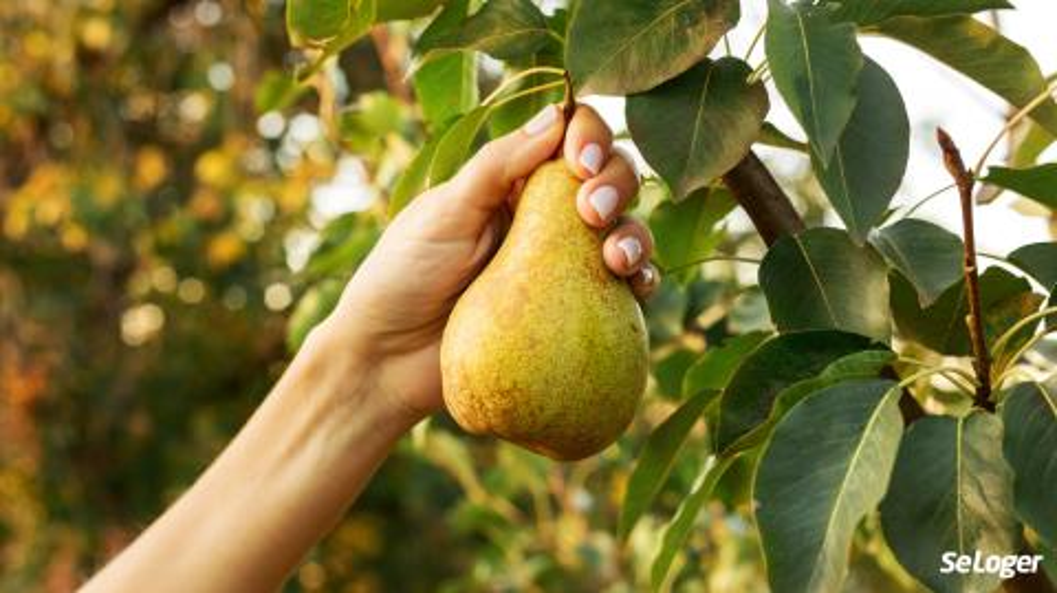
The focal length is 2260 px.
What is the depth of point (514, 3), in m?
0.915
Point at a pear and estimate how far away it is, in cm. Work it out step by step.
Pixel: (547, 333)
Endpoints: (545, 453), (551, 162)
Apparent span = √((551 − 545)² + (453 − 162)²) = 291 px
Physical span ≈ 11.3 cm
Distance from the camera = focal length × physical span / apparent span = 2260 × 11.3 / 291 = 87.8 cm
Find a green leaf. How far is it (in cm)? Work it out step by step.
Pixel: (868, 153)
Endpoints: (853, 236), (884, 69)
Apparent span = √((884 − 853)² + (236 − 69)²) = 170 px
Physical span ≈ 6.3 cm
Distance from the camera = focal length × physical span / apparent span = 2260 × 6.3 / 170 = 83.8 cm
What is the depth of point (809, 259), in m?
0.889
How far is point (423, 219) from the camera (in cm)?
101.5
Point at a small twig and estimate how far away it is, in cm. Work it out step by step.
Pixel: (970, 267)
Endpoints: (941, 128), (987, 408)
Apparent span = √((987 − 941)² + (408 − 128)²) = 284 px
Physical span ≈ 10.1 cm
Distance from the camera = focal length × physical span / apparent span = 2260 × 10.1 / 284 = 80.4 cm
